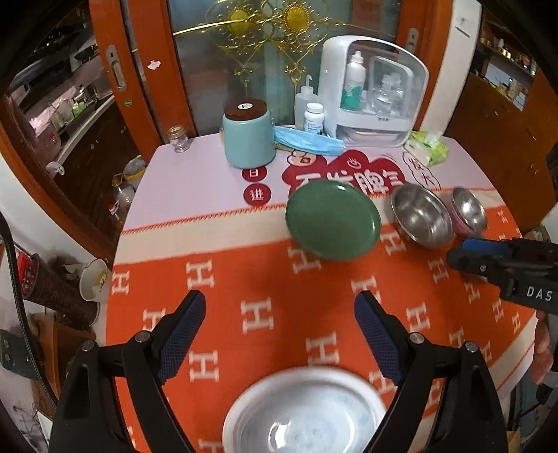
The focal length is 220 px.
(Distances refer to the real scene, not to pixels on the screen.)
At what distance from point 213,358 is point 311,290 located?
0.177 metres

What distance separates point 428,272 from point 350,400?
26.1 cm

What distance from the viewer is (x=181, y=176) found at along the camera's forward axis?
45.6 centimetres

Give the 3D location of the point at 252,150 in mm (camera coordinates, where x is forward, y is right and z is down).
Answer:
(414, -51, -176)

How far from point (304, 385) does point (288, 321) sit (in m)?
0.097

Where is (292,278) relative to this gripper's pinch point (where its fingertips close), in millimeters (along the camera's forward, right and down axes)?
(196, 23, 30)

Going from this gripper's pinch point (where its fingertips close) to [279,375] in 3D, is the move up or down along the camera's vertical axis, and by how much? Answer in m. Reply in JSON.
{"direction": "down", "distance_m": 0.145}

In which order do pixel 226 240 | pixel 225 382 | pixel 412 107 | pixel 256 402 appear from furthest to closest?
pixel 412 107 → pixel 226 240 → pixel 225 382 → pixel 256 402

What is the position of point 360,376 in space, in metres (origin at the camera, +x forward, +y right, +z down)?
(0.244, 0.118, 0.200)

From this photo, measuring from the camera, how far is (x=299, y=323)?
0.290 meters

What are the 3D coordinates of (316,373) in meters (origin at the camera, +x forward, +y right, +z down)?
(0.237, 0.051, 0.178)

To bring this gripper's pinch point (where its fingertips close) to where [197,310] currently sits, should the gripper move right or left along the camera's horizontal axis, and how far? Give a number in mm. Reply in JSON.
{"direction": "left", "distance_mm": 41}

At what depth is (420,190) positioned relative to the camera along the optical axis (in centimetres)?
36.5

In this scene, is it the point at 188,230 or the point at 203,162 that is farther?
the point at 203,162

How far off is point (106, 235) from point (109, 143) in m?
0.652

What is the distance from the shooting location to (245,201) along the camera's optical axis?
409 mm

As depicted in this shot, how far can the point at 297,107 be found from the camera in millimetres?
495

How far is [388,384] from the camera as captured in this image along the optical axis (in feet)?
0.760

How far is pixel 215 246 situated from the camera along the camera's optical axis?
358mm

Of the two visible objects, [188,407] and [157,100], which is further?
[157,100]

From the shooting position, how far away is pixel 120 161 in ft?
3.957

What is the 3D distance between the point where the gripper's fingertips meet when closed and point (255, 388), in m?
0.189

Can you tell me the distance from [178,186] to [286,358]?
1.334 ft

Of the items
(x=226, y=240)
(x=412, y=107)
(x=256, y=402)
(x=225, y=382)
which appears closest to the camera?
(x=256, y=402)

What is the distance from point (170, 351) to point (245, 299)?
24.4cm

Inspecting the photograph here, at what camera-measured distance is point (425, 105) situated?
0.502 m

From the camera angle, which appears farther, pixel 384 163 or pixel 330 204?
pixel 384 163
